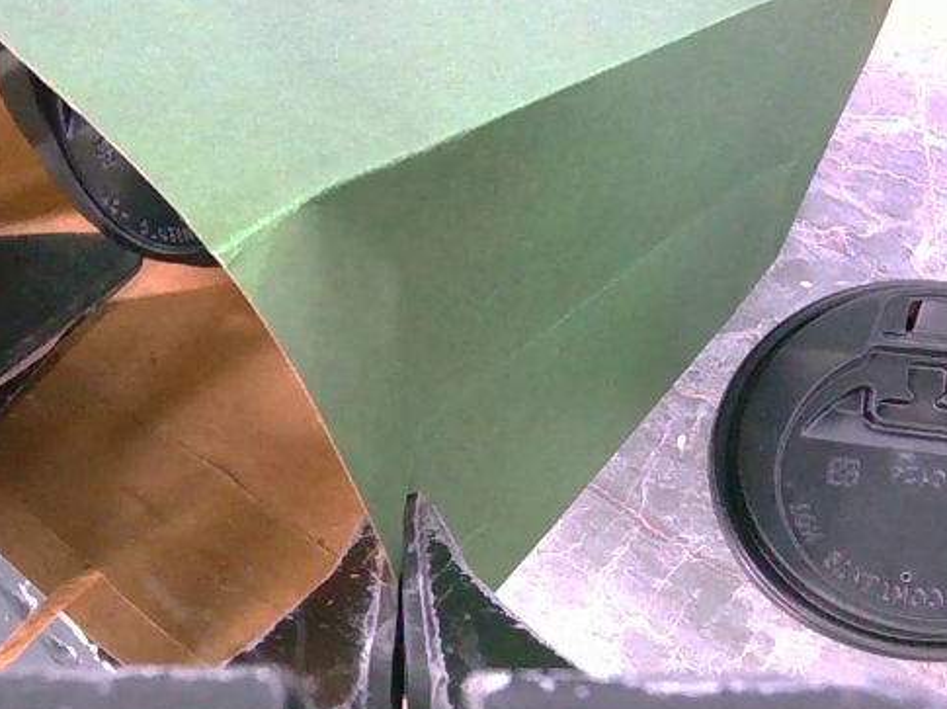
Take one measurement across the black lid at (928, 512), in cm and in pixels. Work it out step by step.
Actual size ≈ 8.4 cm
Edges: (928, 282), (928, 659)
Size in pixels = 659 - 282 = 377 px
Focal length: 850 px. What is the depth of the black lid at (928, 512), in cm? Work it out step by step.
Distance from the camera = focal length · actual size / size in pixels = 850 · 8.4 / 377 = 18.9 cm
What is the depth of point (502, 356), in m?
0.153
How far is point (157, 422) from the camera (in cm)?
22.7
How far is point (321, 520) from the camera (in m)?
0.215
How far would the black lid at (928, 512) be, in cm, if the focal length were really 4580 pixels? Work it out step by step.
Distance from the camera = focal length · actual size / size in pixels = 4580 · 8.4 / 377 = 102.0 cm
